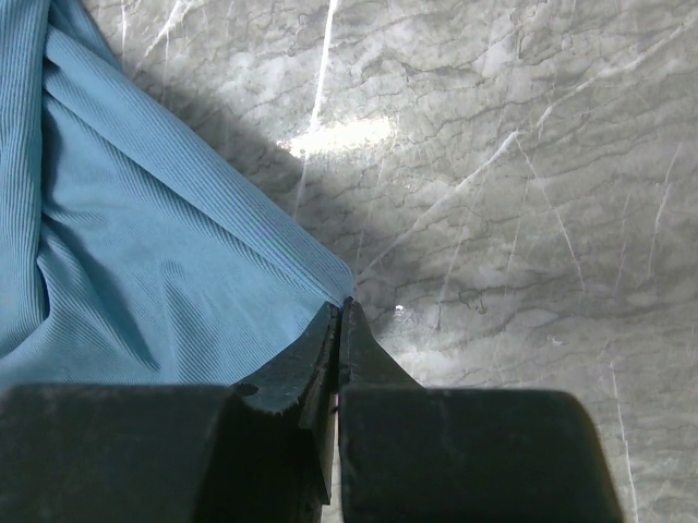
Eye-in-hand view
Does the point at 461,338 lie beyond 100 millimeters of the camera?
yes
Does the point at 527,122 lie beyond 390 millimeters of the camera?
no
Does the point at 574,60 lie beyond 70 millimeters of the camera?
yes
Does the point at 276,389 lie beyond 50 millimeters of the camera?
yes
